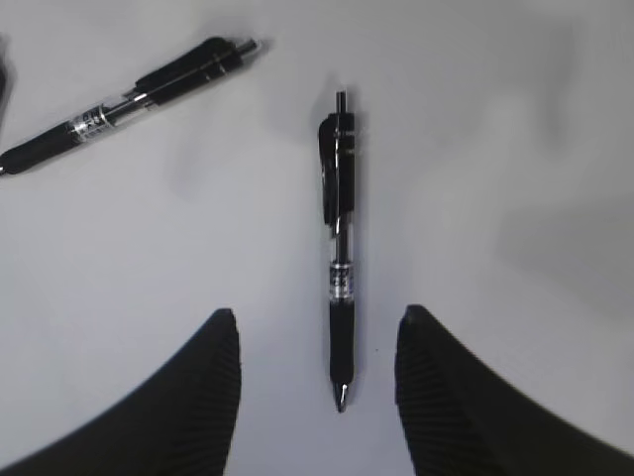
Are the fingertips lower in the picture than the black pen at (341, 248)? Yes.
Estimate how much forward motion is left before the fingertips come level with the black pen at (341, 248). Still 0.092 m.
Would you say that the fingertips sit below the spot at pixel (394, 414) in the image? No.
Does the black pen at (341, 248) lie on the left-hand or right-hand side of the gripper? Right, that's it.
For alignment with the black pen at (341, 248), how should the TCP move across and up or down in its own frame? It's 0.014 m right and 0.029 m down in the gripper's frame.
